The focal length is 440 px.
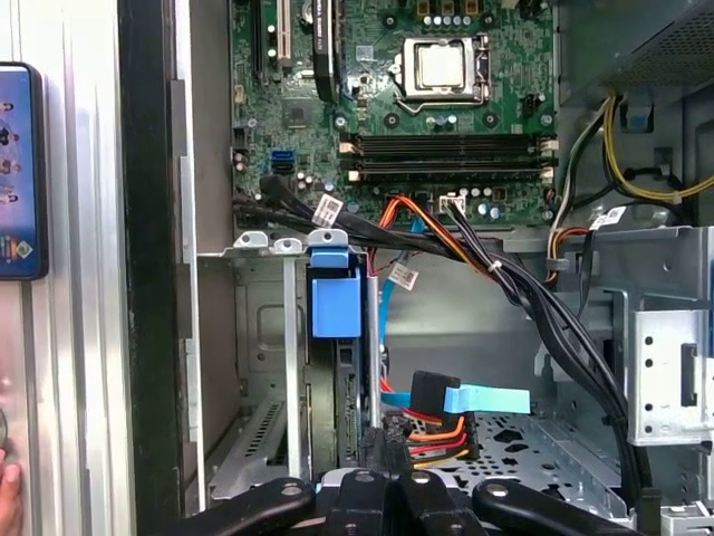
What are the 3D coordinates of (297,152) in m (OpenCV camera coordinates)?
(-0.045, -0.091, 0.331)

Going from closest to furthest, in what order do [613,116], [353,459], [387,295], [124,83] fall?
[124,83], [353,459], [387,295], [613,116]

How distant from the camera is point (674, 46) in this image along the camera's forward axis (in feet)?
0.812

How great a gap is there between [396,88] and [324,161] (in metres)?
0.078

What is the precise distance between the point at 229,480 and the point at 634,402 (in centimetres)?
19.4

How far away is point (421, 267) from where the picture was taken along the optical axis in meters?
0.354

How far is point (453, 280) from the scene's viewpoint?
355 mm

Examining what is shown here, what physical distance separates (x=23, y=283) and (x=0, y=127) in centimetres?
12.0

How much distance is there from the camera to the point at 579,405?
1.023ft

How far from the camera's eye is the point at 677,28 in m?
0.228

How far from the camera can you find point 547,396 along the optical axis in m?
0.357

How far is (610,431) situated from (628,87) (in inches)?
9.24

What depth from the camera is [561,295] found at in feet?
0.977

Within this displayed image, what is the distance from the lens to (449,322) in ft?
1.169

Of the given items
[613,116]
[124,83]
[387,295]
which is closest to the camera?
[124,83]

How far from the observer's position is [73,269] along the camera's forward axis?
1.155ft

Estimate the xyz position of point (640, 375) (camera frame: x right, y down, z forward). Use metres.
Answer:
(0.126, 0.046, 0.194)

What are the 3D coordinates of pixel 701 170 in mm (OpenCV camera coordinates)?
(260, -78, 330)

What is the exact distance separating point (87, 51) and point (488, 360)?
40.3 cm

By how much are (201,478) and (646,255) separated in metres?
0.246

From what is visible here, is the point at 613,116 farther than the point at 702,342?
Yes

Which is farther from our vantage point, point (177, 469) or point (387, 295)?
point (387, 295)

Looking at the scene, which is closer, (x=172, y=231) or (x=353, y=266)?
(x=172, y=231)
